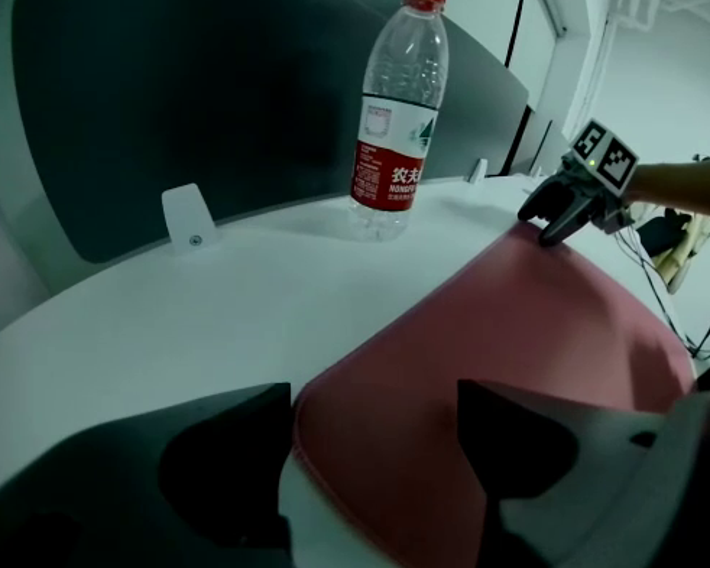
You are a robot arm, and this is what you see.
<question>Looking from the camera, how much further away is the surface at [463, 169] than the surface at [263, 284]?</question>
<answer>roughly 23.1 cm</answer>
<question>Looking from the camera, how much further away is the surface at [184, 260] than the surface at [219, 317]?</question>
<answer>roughly 3.2 cm</answer>
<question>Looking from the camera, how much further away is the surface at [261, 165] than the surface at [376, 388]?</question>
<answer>roughly 7.1 cm</answer>
